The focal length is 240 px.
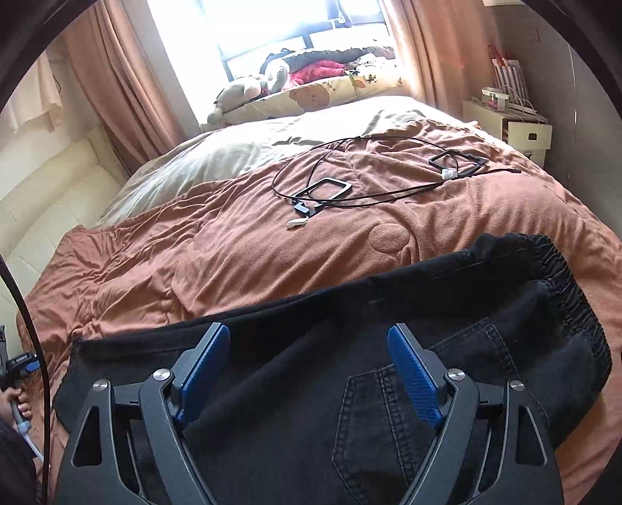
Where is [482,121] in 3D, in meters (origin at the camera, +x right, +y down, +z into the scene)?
(0.879, -0.736, 0.876)

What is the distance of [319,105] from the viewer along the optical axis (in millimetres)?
1166

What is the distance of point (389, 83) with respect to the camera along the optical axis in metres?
1.043

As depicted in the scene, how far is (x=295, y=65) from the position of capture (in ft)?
3.772

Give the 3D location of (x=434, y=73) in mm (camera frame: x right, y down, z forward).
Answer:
(657, -1020, 891)

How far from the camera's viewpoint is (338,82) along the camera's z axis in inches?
42.45

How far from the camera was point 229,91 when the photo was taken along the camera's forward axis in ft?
3.685

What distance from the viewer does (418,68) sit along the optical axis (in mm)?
887

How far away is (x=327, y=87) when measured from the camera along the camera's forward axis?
110.2cm

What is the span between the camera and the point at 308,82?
1.155 m

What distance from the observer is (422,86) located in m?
0.971

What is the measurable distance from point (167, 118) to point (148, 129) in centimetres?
16.3

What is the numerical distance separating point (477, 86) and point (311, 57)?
3.231 feet

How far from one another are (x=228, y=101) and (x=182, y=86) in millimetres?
324

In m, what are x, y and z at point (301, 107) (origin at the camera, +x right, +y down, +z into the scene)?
(-0.048, -0.883, 1.180)
